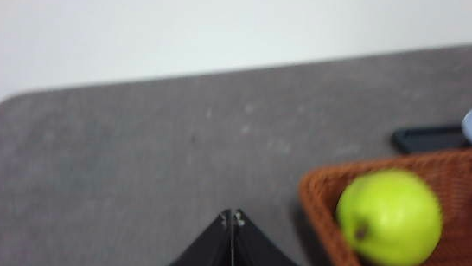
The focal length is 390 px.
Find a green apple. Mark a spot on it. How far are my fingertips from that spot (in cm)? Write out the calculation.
Where the fingertips would meet: pixel (231, 222), depth ~ 13.3 cm
Green apple: pixel (390, 219), depth ~ 26.6 cm
Forward = object depth - fingertip depth = 26.6 - 13.3 = 13.3 cm
Right of the fingertips ~ 10.7 cm
Down from the fingertips ~ 2.5 cm
Straight-line distance = sqrt(forward**2 + right**2 + down**2) = sqrt(13.3**2 + 10.7**2 + 2.5**2) = 17.3 cm
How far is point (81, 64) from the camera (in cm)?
73.7
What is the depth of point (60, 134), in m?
0.579
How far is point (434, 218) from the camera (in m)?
0.275
